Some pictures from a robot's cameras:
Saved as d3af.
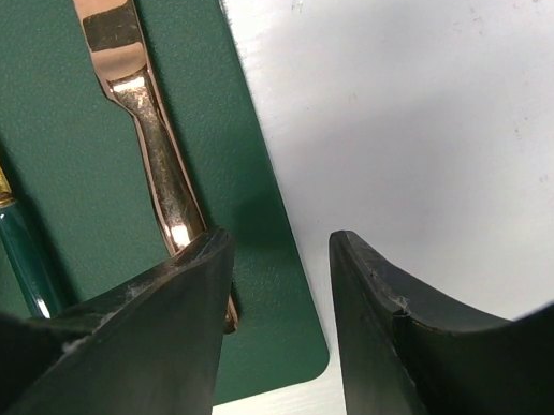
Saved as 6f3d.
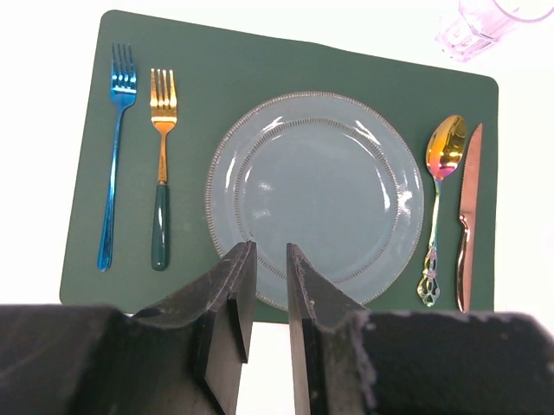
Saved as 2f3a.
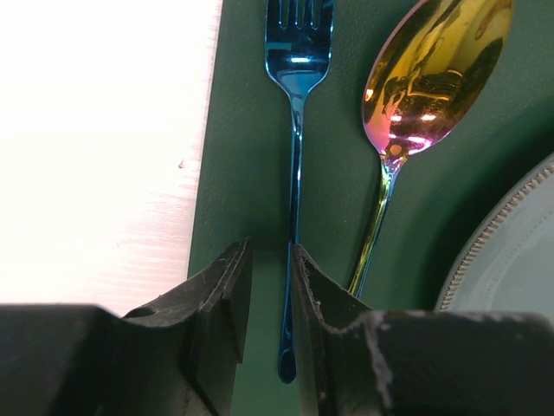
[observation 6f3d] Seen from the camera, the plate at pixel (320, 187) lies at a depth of three hundred forty-nine millimetres.
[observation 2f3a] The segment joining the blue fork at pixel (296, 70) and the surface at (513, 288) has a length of one hundred fifty millimetres.
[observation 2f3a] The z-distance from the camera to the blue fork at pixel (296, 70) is one hundred twenty-two millimetres.
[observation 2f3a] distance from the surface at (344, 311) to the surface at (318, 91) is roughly eighty-seven millimetres
